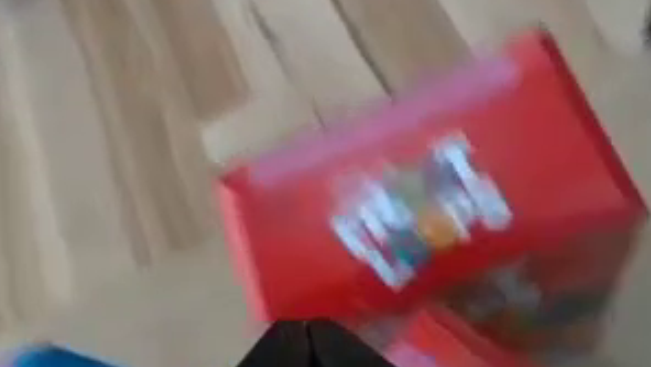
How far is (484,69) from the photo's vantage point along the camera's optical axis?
14.0cm

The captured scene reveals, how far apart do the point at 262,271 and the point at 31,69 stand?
0.34 m

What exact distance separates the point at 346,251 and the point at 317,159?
0.81 inches

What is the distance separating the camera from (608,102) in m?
0.27

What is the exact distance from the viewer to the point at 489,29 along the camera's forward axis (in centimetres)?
34.3

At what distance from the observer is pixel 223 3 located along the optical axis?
0.40m

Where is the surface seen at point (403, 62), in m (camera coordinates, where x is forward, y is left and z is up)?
(0.348, -0.036, 0.057)

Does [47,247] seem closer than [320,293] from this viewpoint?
No

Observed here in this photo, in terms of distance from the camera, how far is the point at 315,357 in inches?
3.51

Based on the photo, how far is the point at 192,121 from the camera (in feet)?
1.21

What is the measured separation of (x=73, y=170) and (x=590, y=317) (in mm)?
282

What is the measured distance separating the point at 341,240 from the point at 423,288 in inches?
0.66

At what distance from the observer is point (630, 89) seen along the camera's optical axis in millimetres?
266

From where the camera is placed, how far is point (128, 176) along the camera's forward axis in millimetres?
365

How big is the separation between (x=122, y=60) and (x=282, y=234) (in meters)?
0.29

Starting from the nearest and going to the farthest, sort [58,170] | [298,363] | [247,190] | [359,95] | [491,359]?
[298,363]
[491,359]
[247,190]
[359,95]
[58,170]

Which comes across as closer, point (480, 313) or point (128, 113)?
point (480, 313)

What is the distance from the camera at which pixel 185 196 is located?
0.35 metres

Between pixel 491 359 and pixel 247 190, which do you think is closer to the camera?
pixel 491 359

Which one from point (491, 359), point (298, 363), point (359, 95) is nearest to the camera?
point (298, 363)

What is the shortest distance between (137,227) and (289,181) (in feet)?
0.75

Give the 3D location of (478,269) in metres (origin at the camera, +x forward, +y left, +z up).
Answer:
(0.129, -0.027, -0.015)

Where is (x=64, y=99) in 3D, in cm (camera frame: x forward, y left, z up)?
(39.9, 15.0, 4.8)
